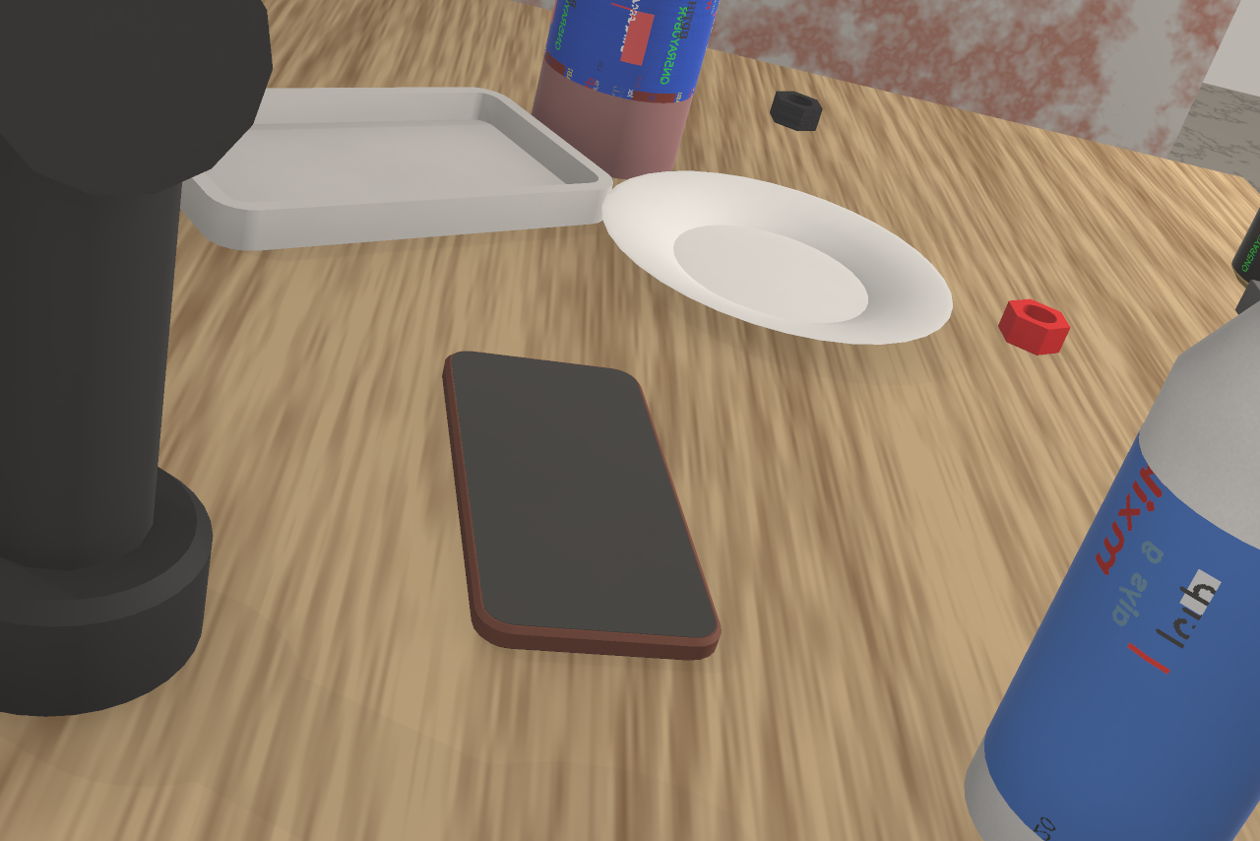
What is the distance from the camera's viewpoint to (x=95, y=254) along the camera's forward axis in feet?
0.918

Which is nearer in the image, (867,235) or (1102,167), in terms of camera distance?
(867,235)

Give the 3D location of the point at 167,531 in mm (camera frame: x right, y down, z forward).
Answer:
(-110, 26, 338)

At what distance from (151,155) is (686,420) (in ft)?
0.898

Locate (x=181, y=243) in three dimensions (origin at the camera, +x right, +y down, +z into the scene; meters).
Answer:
(-0.167, -0.066, 0.531)

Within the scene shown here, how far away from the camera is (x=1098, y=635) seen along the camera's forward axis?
0.330m

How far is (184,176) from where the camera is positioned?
0.271 metres

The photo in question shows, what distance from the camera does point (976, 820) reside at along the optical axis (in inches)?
14.60

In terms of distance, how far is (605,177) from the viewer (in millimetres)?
642

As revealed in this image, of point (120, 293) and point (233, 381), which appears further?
point (233, 381)

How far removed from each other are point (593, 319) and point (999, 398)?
17.3cm

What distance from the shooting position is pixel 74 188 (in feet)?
0.888

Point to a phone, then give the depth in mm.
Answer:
(570, 513), 431 mm

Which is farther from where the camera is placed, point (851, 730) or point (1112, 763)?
point (851, 730)

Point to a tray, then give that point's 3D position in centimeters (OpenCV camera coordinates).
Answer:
(386, 161), at (-10.8, -11.5, 63.3)

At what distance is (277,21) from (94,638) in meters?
0.523

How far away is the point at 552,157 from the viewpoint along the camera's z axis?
666 millimetres

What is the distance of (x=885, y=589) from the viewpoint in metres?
0.452

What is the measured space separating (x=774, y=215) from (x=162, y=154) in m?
0.440
